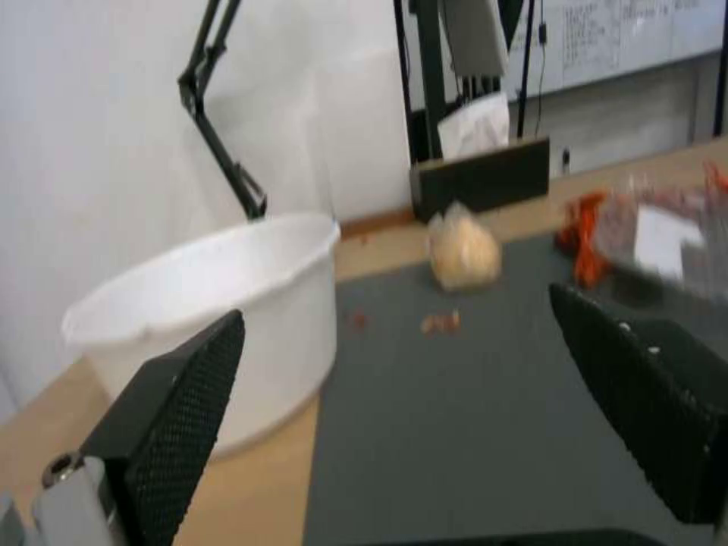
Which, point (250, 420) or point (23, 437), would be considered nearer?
point (250, 420)

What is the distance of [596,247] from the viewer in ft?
1.074

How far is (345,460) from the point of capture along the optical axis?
0.239 metres

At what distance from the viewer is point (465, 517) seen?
0.187 meters

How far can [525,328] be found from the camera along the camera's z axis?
31.4 cm

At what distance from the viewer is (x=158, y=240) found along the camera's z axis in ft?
2.324

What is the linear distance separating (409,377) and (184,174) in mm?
571

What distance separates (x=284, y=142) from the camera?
67.7cm

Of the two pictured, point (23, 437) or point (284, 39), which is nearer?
point (23, 437)

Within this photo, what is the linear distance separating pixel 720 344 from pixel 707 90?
3.242m

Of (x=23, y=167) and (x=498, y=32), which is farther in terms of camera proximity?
(x=498, y=32)

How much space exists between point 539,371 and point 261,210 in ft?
1.408

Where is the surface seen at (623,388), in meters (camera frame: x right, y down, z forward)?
(0.062, 0.020, 0.086)

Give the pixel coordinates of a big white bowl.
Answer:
(284, 349)

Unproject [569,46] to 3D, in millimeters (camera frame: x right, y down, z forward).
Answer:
(1286, -1066, 2253)

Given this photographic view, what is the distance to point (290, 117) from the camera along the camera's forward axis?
2.188 ft

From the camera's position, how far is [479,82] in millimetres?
1696

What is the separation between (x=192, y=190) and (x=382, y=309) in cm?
46.9
